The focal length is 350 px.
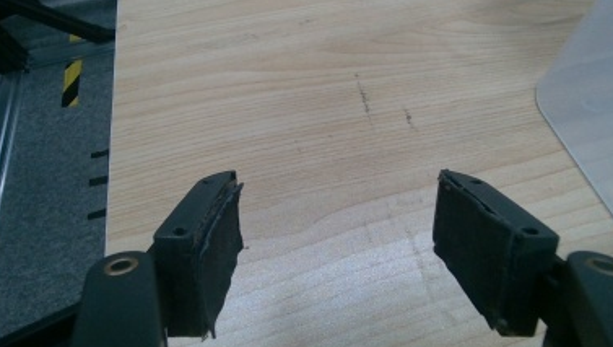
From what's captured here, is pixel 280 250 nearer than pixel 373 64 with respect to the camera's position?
Yes

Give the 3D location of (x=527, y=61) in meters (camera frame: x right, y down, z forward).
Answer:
(0.132, -0.067, 0.211)

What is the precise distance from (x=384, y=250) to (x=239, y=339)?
7.5 cm

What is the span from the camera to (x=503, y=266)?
0.075m

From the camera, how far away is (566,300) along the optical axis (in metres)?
0.065

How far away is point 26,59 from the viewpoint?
1087mm

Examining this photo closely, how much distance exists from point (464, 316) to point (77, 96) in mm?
1172

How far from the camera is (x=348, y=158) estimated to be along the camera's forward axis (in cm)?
18.8

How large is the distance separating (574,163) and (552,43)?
0.280 ft

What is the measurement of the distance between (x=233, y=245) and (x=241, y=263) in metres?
0.072

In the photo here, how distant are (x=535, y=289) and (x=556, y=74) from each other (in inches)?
6.08

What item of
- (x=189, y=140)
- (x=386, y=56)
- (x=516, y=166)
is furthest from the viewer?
(x=386, y=56)

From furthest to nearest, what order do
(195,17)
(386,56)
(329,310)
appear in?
(195,17)
(386,56)
(329,310)

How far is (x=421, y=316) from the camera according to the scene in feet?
0.490

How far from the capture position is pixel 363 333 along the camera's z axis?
148 millimetres

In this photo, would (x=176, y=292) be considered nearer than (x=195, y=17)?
Yes

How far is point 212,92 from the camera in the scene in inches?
8.48

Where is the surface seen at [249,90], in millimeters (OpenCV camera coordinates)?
(-35, -51, 214)

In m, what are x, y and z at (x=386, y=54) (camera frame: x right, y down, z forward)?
(0.050, -0.074, 0.220)

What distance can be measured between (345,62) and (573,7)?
0.153 m

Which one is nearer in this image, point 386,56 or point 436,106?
point 436,106

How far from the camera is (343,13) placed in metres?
0.240

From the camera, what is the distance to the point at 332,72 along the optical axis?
217mm
